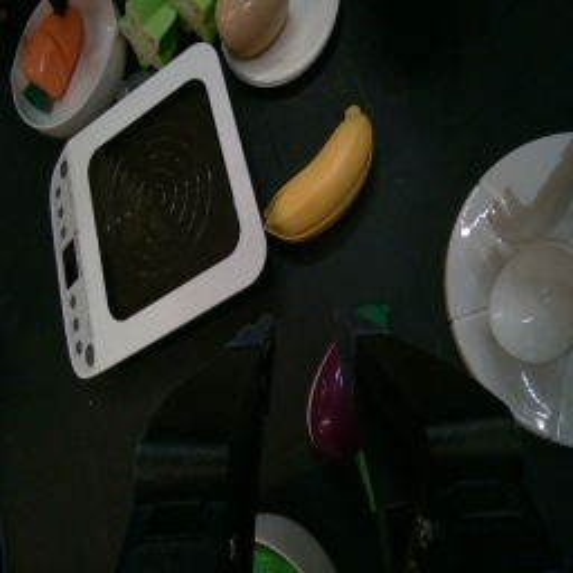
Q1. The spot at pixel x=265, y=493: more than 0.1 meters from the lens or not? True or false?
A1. True

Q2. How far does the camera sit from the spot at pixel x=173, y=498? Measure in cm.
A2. 5.5 centimeters

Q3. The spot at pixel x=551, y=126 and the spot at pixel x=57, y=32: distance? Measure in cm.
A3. 39.6 centimeters

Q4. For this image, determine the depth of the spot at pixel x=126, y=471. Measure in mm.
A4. 279 millimeters

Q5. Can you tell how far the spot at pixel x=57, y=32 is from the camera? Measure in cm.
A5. 31.7 centimeters

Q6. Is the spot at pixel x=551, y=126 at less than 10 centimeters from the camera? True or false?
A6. False

